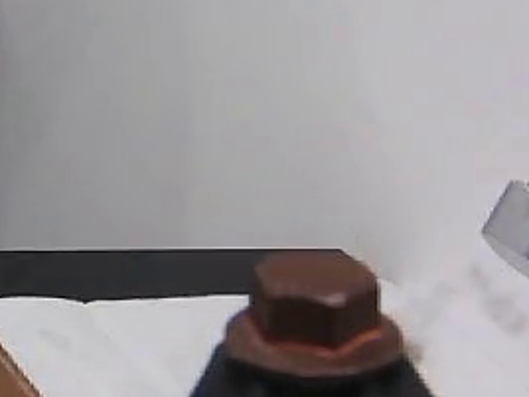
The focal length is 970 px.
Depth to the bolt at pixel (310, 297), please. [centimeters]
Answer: 9.8
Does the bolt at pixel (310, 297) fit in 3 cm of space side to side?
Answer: Yes.
